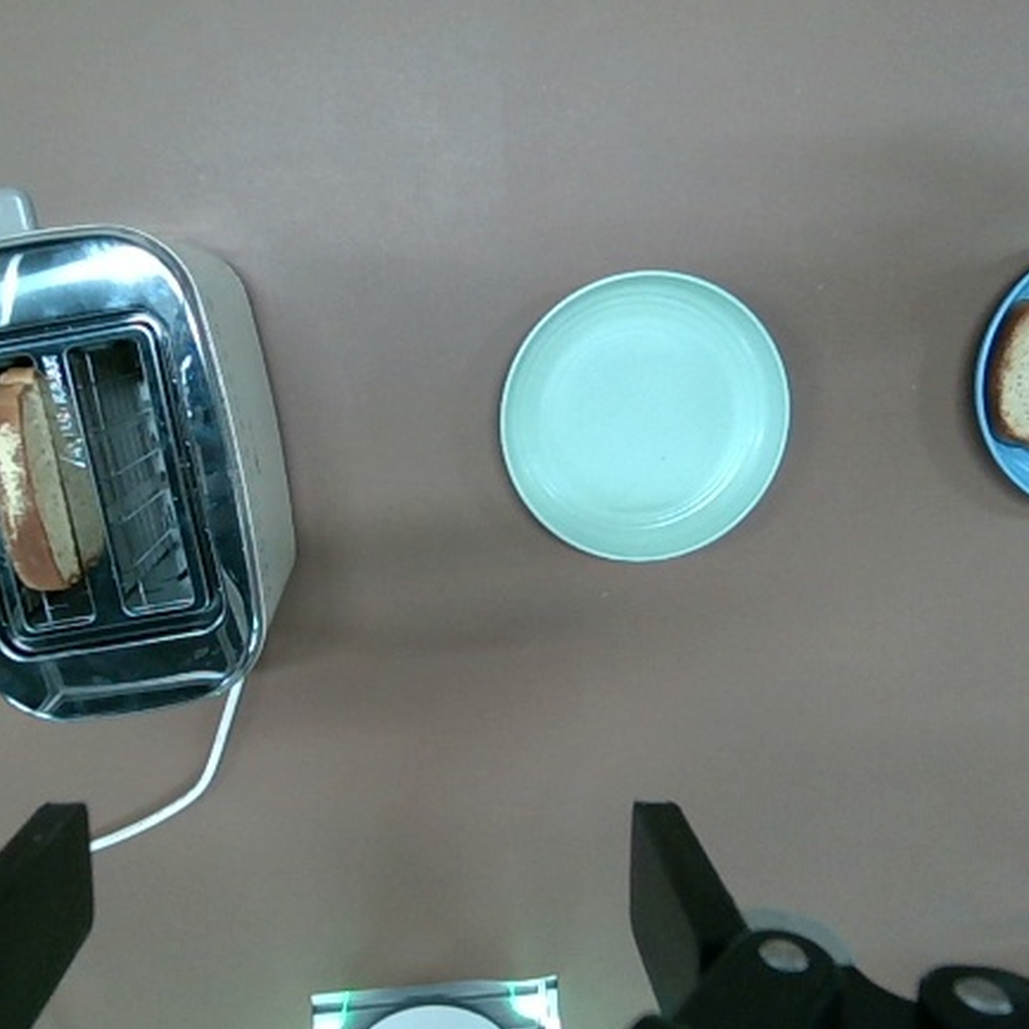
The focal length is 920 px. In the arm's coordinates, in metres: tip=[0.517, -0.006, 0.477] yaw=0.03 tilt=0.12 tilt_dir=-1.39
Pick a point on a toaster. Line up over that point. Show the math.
Toaster: at (238, 442)
Spot straight below the gripper: (393, 418)
Error right in the image: about -0.078 m
Error up in the image: about 0.015 m, ignoring height (the point only appears below the landing spot because of the viewpoint)
Image right, in the arm's axes = (cos(yaw), sin(yaw)) = (cos(0.03), sin(0.03)) = (1.000, 0.030)
Image up, in the arm's axes = (-sin(yaw), cos(yaw)) = (-0.030, 1.000)
Move = error right * image right + error up * image up = -0.078 * (1.000, 0.030) + 0.015 * (-0.030, 1.000) = (-0.078, 0.013) m
Goal = tip + move = (0.517, -0.006) + (-0.078, 0.013) = (0.439, 0.007) m
Distance to move = sqrt((-0.078)^2 + 0.013^2) = 0.079 m
Lined up before moving (within 0.02 m)? 0.079 >= 0.02, so no
